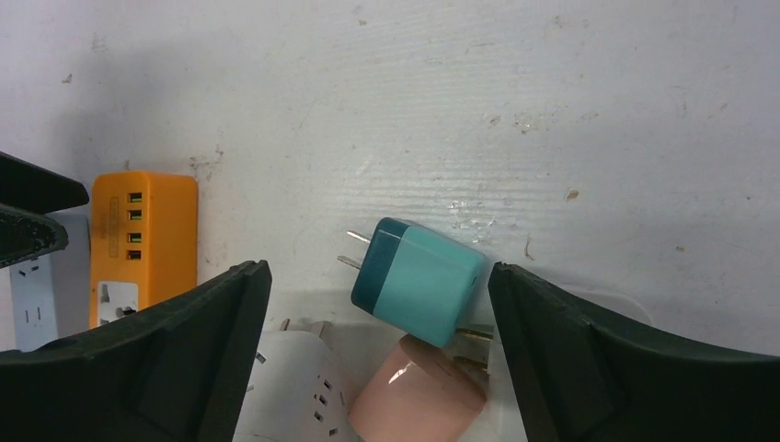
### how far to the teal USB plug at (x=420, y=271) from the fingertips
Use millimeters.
I'd put it at 19 millimeters.

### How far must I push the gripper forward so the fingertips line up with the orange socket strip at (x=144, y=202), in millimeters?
Something like 62 millimeters.

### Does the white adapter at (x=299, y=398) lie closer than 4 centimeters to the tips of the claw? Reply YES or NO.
NO.

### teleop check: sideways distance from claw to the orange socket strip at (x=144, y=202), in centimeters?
12.6 centimeters to the left, approximately.

